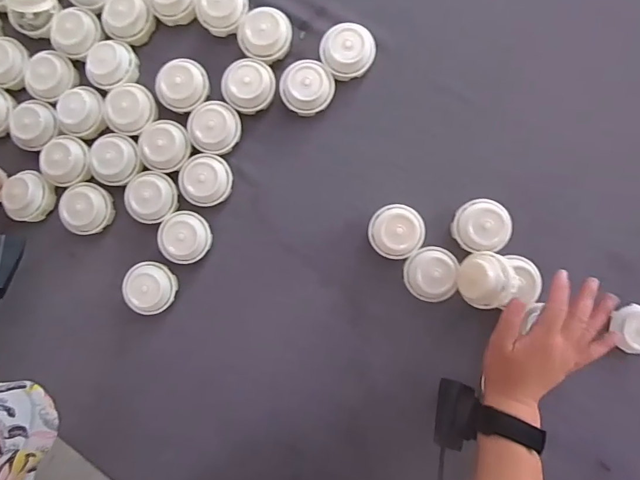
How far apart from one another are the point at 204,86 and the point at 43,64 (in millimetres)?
221

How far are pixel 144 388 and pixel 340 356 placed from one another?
26.2 centimetres

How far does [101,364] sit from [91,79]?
0.37m

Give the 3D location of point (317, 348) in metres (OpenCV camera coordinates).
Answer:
(-0.005, 0.147, 0.559)

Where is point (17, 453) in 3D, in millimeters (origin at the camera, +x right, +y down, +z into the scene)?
(-254, 180, 326)

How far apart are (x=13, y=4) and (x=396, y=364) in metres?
0.70

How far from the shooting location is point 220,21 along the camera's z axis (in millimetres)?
506

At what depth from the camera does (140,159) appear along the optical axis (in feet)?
1.69

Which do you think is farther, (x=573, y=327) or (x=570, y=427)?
(x=570, y=427)

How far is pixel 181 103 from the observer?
20.22 inches

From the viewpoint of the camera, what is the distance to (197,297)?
52.6cm

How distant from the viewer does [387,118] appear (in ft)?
1.74

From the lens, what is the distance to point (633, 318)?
509 mm

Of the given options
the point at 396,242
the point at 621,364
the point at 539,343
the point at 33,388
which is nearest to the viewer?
the point at 33,388

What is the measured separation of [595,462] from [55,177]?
0.76 meters

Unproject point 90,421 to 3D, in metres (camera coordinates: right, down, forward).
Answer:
(-0.290, 0.229, 0.496)

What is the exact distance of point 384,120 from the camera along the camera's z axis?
0.53 meters

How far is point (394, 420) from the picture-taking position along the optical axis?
0.53 meters

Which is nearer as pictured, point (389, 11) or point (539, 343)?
point (539, 343)

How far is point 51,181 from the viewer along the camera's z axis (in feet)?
1.69

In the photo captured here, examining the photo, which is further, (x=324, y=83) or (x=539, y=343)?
(x=324, y=83)

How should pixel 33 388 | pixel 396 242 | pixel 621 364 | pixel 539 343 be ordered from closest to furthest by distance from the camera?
pixel 33 388
pixel 539 343
pixel 396 242
pixel 621 364

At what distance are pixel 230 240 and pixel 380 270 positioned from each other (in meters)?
0.19
